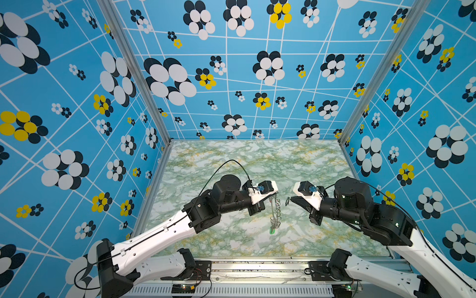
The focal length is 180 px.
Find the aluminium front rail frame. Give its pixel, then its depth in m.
(231, 279), 0.732 m
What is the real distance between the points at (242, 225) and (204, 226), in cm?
43.6
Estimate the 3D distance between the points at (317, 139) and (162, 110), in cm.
100.8
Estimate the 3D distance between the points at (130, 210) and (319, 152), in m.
1.103
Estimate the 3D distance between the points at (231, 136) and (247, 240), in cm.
67.2
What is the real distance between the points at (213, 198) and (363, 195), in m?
0.360
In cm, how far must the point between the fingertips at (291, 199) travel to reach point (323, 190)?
10.8
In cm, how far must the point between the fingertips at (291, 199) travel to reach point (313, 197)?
13.2
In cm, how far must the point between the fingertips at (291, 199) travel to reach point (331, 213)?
14.0
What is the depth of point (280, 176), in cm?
104.5
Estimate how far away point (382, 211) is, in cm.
43.1
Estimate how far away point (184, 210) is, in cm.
48.0
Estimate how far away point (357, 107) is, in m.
1.046
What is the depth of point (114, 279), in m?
0.378
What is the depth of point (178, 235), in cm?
44.7
